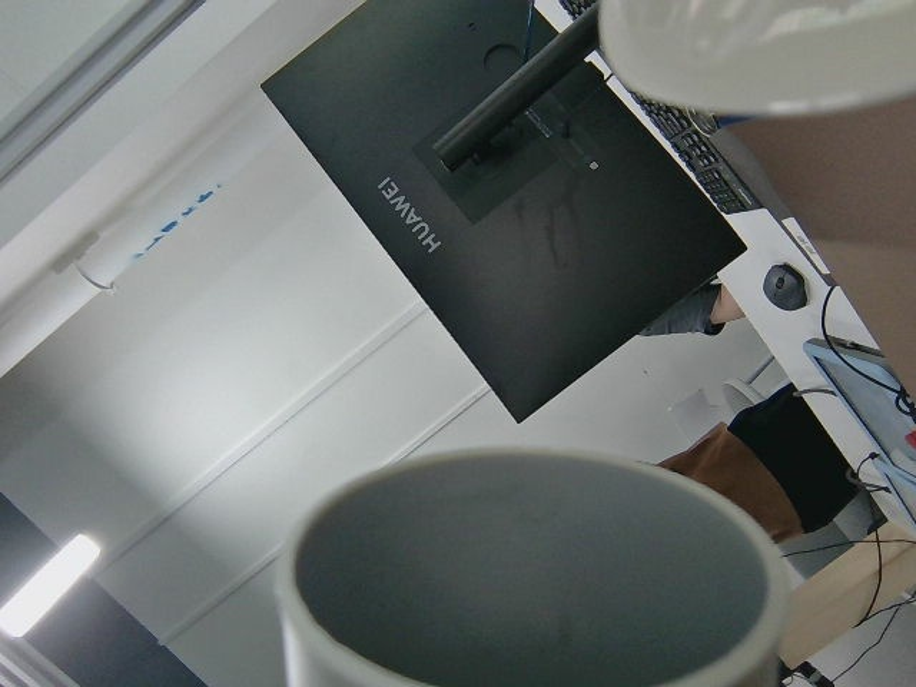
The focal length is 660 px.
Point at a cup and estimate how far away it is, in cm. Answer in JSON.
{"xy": [478, 568], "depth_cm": 15.1}
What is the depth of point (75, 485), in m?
2.667
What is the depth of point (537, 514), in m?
0.151
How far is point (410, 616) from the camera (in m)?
0.145
